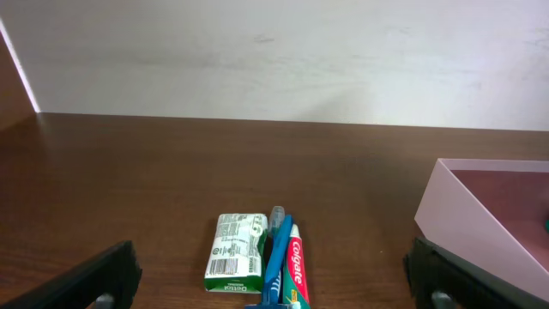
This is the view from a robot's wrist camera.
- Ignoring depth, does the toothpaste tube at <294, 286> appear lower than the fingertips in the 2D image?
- Yes.
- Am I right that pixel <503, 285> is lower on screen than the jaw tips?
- Yes.
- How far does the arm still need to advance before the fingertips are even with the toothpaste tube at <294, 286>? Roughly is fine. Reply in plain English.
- 4 inches forward.
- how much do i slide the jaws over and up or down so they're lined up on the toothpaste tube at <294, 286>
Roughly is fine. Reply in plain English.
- The move is 1 inch right and 6 inches down.
